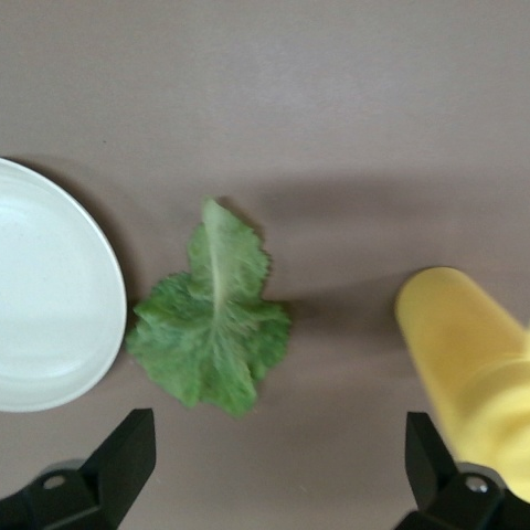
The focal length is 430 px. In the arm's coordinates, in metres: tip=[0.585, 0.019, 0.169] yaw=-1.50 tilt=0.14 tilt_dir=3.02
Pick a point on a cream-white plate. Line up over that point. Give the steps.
Cream-white plate: at (41, 295)
Where the gripper would land: (302, 287)
Error right in the image ≈ -0.203 m
Error up in the image ≈ -0.003 m
Image right, in the arm's axes = (cos(yaw), sin(yaw)) = (cos(-1.50), sin(-1.50)) = (0.071, -0.997)
Image up, in the arm's axes = (-sin(yaw), cos(yaw)) = (0.997, 0.071)
Move = error right × image right + error up × image up = -0.203 × (0.071, -0.997) + (-0.003) × (0.997, 0.071) = (-0.017, 0.202) m
New position = tip + move = (0.585, 0.019) + (-0.017, 0.202) = (0.568, 0.221) m
Length of the move = √((-0.017)² + 0.202²) = 0.203 m
Lined up already (within 0.02 m)? 0.203 ≥ 0.02, so no
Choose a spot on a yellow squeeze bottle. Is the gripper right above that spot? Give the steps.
Yellow squeeze bottle: at (517, 414)
Where the gripper would land: (302, 287)
Error right in the image ≈ 0.092 m
Error up in the image ≈ -0.003 m
Image right, in the arm's axes = (cos(yaw), sin(yaw)) = (cos(-1.50), sin(-1.50)) = (0.071, -0.997)
Image up, in the arm's axes = (-sin(yaw), cos(yaw)) = (0.997, 0.071)
Move = error right × image right + error up × image up = 0.092 × (0.071, -0.997) + (-0.003) × (0.997, 0.071) = (0.004, -0.092) m
New position = tip + move = (0.585, 0.019) + (0.004, -0.092) = (0.589, -0.073) m
Length of the move = √(0.004² + (-0.092)²) = 0.092 m
Lined up (within 0.02 m)? 0.092 ≥ 0.02, so no
